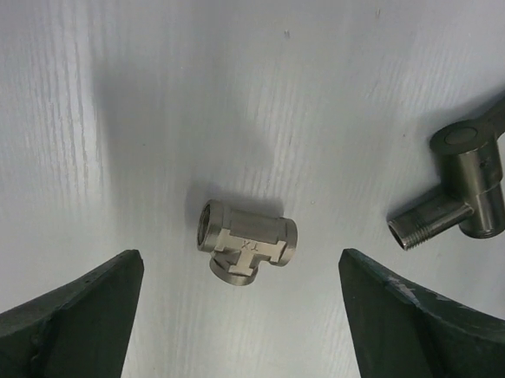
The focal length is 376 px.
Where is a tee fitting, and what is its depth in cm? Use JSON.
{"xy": [247, 244], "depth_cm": 18.2}
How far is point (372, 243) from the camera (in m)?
0.227
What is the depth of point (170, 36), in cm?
15.7
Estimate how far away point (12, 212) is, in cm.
17.7
